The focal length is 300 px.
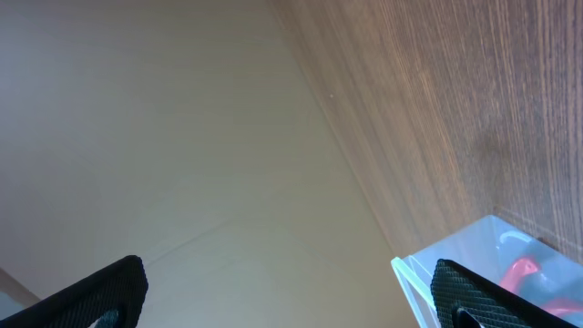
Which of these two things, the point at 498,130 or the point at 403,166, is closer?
the point at 498,130

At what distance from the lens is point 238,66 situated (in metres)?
0.57

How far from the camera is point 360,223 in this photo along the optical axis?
728 mm

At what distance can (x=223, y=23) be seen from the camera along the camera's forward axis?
0.54 metres

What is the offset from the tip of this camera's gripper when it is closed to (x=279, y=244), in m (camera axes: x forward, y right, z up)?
(0.602, -0.022, -0.158)

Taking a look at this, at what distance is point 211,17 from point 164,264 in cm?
52.0

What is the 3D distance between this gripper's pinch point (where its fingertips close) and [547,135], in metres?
0.18

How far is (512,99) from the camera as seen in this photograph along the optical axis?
7.04 inches

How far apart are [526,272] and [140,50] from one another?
0.61 meters

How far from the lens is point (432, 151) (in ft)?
0.99

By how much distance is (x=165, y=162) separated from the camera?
58.9 centimetres

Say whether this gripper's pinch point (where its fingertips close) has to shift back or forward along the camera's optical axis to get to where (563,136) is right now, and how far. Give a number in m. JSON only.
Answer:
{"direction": "forward", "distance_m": 0.067}

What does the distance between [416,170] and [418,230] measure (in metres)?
0.16

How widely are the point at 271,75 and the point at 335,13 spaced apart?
0.901 ft

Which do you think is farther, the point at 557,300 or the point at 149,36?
the point at 149,36

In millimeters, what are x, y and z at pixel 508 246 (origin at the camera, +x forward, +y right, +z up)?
(245, 184, -70)

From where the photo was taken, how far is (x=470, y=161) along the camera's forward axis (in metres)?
0.25

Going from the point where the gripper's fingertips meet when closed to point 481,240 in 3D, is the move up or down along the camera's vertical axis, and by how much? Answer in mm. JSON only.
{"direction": "down", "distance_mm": 33}

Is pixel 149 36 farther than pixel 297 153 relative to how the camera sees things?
No

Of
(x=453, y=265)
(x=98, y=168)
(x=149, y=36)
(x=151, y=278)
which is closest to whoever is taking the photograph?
(x=453, y=265)

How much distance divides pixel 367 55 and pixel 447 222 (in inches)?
8.84

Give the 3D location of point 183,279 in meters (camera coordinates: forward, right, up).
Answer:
(0.669, -0.239, -0.265)

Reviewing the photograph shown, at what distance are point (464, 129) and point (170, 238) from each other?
59.3 centimetres

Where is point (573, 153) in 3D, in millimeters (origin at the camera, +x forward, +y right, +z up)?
(163, 158, 5)

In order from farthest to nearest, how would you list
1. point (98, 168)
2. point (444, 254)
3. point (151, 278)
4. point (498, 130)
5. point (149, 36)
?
point (151, 278), point (98, 168), point (149, 36), point (444, 254), point (498, 130)

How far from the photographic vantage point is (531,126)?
177mm

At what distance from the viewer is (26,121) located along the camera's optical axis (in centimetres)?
52.7
